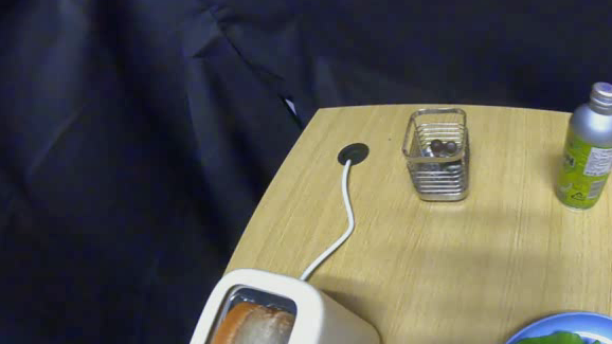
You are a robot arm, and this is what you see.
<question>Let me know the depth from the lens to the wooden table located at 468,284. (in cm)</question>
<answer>approximately 34.6 centimetres</answer>
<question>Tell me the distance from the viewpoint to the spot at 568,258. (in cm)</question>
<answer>approximately 30.6 centimetres</answer>
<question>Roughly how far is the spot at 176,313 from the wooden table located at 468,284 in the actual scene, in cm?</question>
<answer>approximately 69.1 centimetres</answer>
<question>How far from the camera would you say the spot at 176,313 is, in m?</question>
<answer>approximately 0.744 metres</answer>
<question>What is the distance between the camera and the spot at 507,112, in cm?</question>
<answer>approximately 53.5 centimetres</answer>
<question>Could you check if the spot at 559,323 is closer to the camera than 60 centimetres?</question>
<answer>yes</answer>
